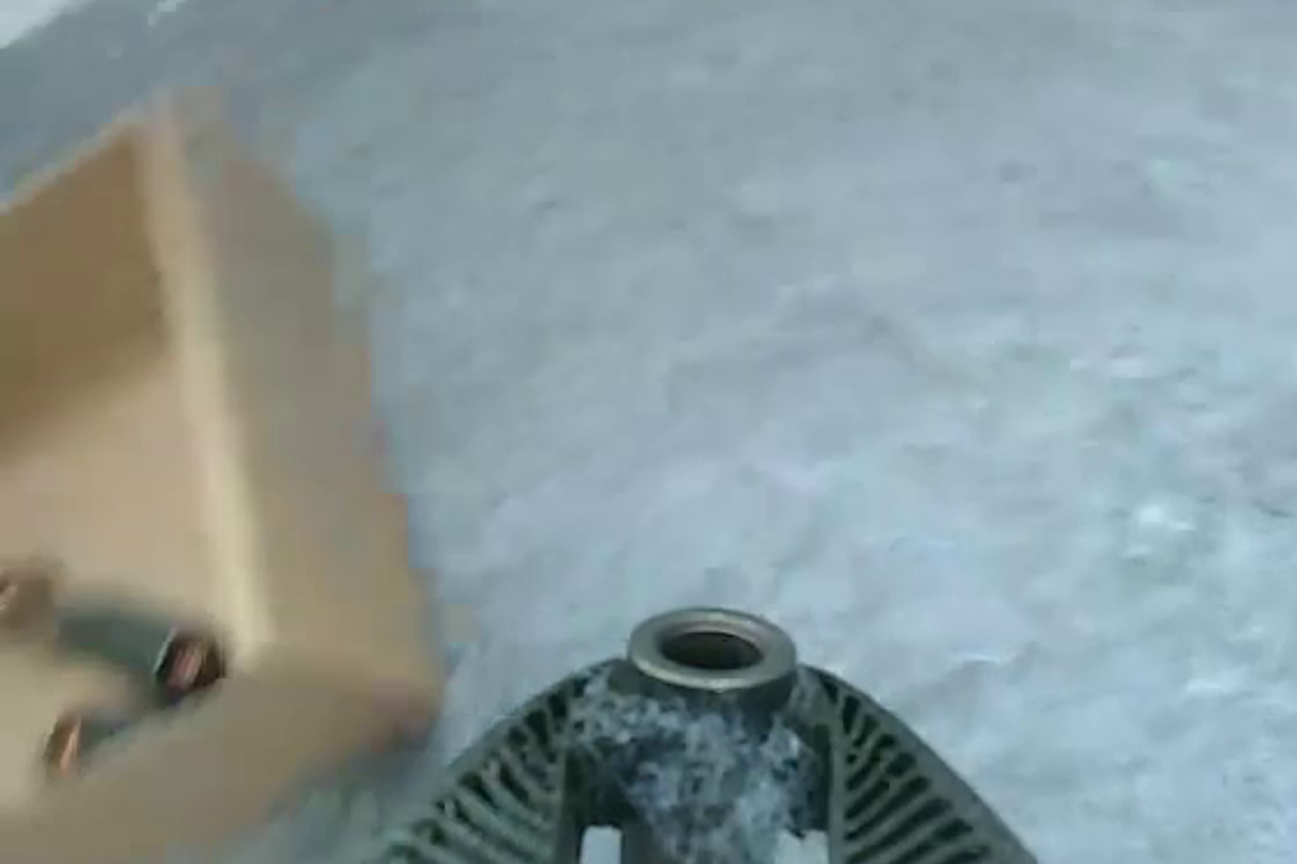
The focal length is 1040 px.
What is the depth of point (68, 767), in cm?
23.1
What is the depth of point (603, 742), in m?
0.10
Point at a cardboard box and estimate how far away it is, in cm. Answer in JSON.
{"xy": [167, 401], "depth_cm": 28.5}
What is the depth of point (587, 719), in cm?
10.8
